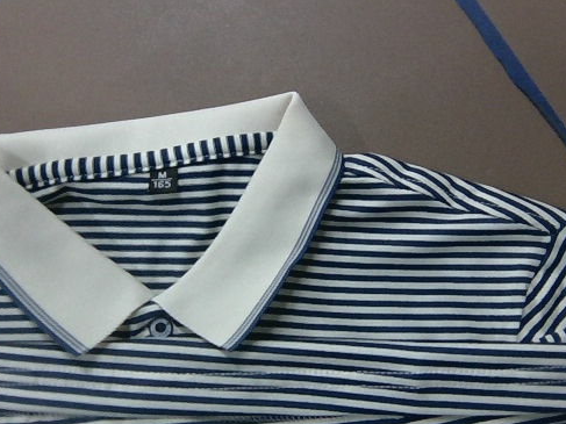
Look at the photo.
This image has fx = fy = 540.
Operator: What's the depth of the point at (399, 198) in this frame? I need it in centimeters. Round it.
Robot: 26 centimeters.
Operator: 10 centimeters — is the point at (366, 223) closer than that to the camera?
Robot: Nope.
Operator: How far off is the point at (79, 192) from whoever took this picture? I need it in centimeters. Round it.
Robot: 27 centimeters.
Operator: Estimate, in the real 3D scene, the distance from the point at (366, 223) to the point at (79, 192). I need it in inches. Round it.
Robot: 6 inches.
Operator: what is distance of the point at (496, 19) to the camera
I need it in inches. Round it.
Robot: 11 inches.
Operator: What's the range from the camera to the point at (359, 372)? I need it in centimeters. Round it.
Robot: 24 centimeters.
